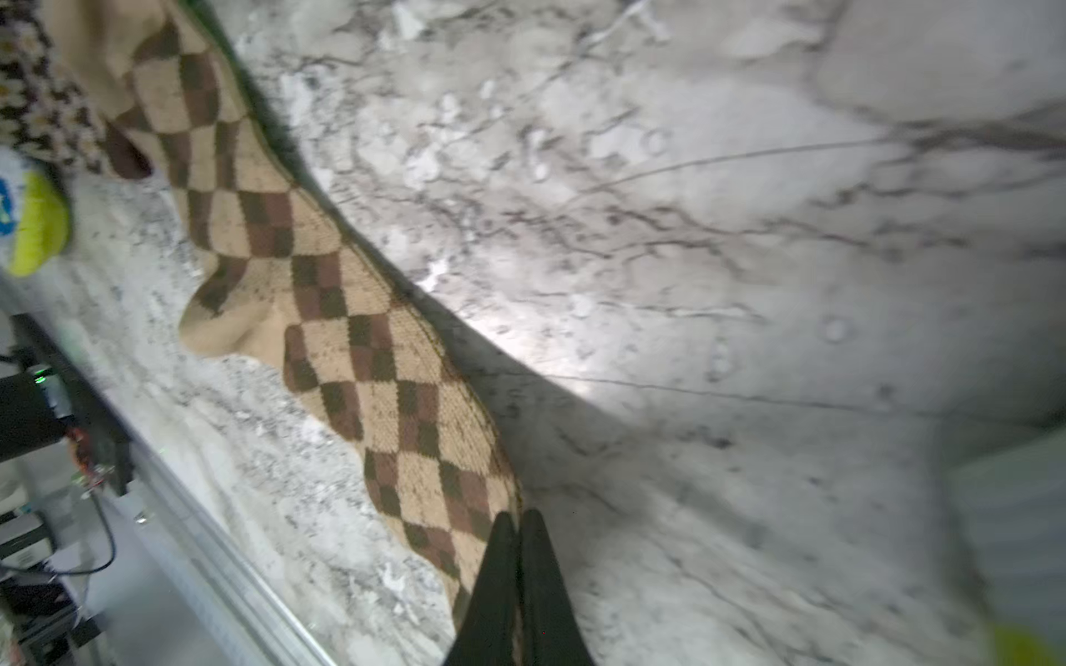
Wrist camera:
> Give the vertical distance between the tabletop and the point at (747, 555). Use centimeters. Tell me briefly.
Relative to the tabletop, the height of the point at (747, 555) is 0.0 cm.
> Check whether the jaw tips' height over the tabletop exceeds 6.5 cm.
no
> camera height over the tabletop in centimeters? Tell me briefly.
The lens's height over the tabletop is 10.0 cm.
